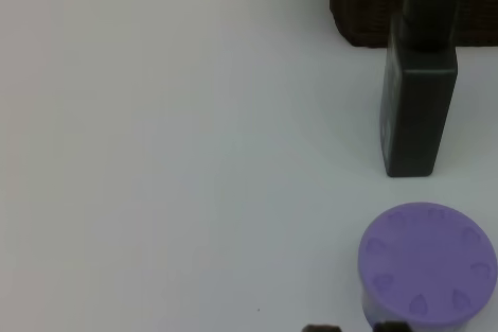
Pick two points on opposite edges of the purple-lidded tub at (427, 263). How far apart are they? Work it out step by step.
Actual span ≈ 7.4 cm
Edges: (360, 244), (487, 300)
Apparent span = sqrt((487 - 360)^2 + (300 - 244)^2) = 139 px
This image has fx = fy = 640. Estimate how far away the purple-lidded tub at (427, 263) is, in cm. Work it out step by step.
Distance = focal length * actual span / apparent span = 640 * 7.4 / 139 = 34.1 cm
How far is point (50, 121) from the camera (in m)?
0.470
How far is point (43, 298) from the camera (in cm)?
38.8
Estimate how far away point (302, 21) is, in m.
0.545
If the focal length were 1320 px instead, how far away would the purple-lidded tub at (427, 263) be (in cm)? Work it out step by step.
Distance = focal length * actual span / apparent span = 1320 * 7.4 / 139 = 70.3 cm
